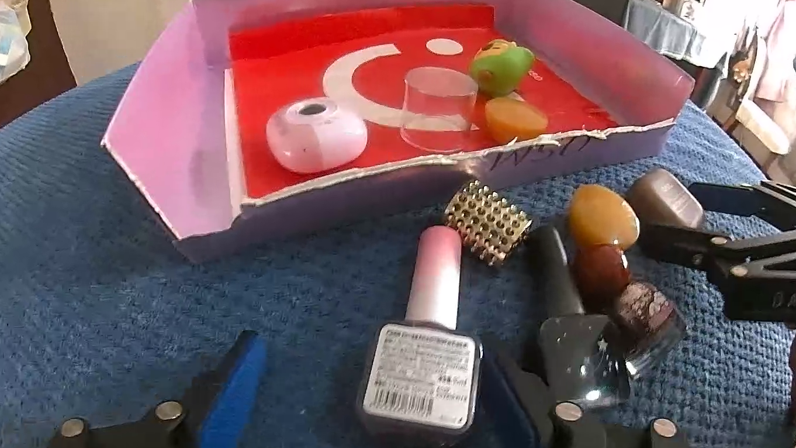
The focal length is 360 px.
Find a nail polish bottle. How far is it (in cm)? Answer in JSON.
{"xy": [419, 387], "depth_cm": 9.3}
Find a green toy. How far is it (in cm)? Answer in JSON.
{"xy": [501, 65], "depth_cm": 20.2}
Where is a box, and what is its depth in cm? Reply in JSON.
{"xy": [172, 134], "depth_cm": 14.7}
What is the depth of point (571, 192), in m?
0.166
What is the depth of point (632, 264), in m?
0.138
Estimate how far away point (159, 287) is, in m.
0.132
